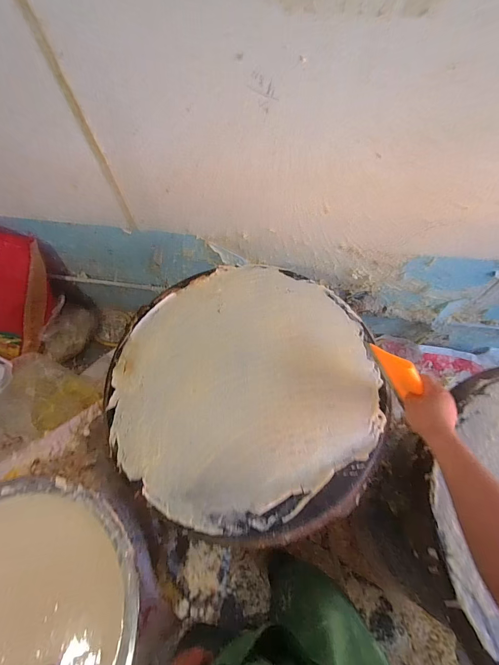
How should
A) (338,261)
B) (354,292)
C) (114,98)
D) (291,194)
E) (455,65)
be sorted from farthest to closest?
(354,292), (338,261), (291,194), (114,98), (455,65)

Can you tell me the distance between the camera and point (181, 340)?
737 millimetres

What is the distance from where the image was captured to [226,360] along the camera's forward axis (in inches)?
28.04

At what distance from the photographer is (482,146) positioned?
0.64 meters

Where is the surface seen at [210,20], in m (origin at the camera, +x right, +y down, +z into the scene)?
(-0.069, -0.551, 0.546)

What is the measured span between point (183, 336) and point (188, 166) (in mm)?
451

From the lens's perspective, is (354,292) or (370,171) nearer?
(370,171)

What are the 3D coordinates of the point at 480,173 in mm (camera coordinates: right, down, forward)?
(520, -357, 696)

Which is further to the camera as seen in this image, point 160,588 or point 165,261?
point 165,261

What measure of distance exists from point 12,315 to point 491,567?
1645mm

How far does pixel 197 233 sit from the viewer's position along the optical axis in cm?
103.0

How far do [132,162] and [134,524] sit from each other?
0.91 m

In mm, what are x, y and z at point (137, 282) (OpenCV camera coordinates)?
(-498, -223, 1380)

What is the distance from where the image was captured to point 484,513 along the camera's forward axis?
0.36 meters

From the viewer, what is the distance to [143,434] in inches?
25.76

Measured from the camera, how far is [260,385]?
2.228 feet

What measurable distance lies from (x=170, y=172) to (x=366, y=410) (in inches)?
30.74

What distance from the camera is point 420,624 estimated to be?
108.7 centimetres

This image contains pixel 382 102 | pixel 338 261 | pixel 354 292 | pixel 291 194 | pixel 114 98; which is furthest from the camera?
pixel 354 292

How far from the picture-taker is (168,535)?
78.4 cm

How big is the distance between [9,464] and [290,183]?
999 mm

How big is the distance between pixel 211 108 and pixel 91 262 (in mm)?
931

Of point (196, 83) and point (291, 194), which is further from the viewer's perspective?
point (291, 194)
